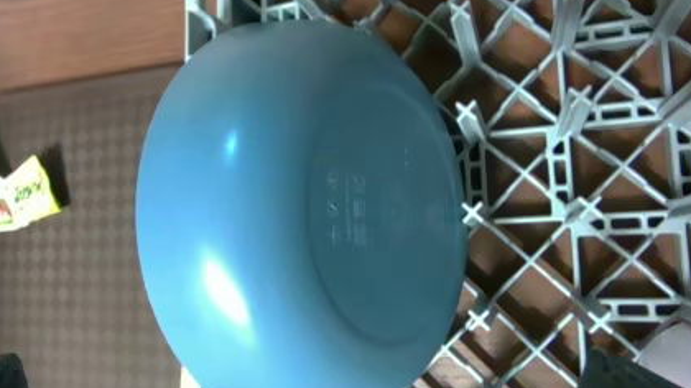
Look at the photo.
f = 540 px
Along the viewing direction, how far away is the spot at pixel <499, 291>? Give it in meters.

roughly 0.341 m

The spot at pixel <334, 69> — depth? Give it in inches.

roughly 8.9 in

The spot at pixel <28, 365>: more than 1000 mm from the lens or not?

no

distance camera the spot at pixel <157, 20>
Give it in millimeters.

roughly 454 mm

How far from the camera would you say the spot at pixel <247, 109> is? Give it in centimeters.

roughly 19.9 cm

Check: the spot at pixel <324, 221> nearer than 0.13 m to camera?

no

